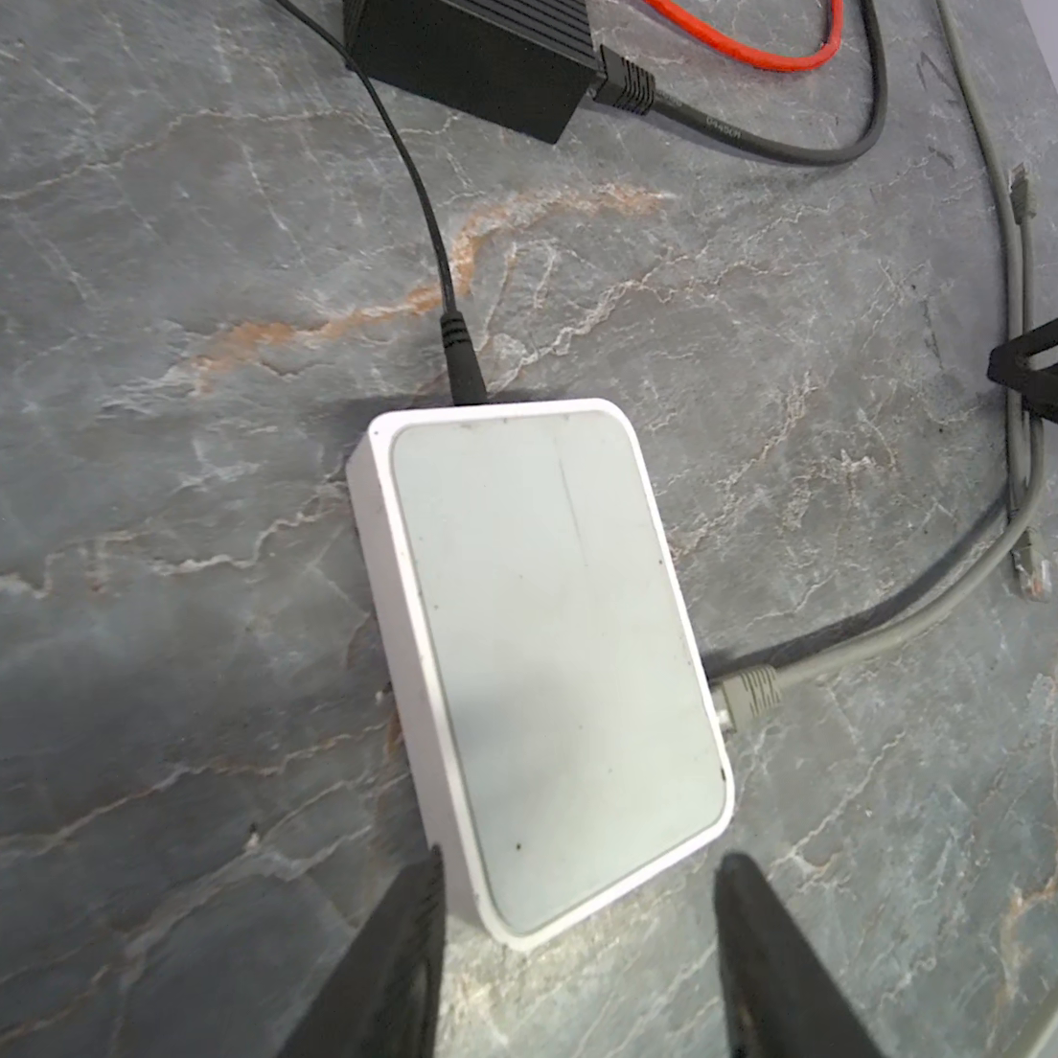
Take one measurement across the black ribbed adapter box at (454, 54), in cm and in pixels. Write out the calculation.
True span ~ 6.8 cm
Edges: (351, 54), (593, 54)
Span in the image = 593 - 351 = 242 px
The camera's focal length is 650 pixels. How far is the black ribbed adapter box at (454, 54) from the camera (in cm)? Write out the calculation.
Distance from the camera = focal length * true span / span in the image = 650 * 6.8 / 242 = 18.3 cm
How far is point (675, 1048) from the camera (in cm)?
15.8
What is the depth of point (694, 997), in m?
0.164
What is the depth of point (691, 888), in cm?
17.1
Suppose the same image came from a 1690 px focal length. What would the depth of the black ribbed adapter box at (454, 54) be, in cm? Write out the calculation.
Distance from the camera = focal length * true span / span in the image = 1690 * 6.8 / 242 = 47.5 cm
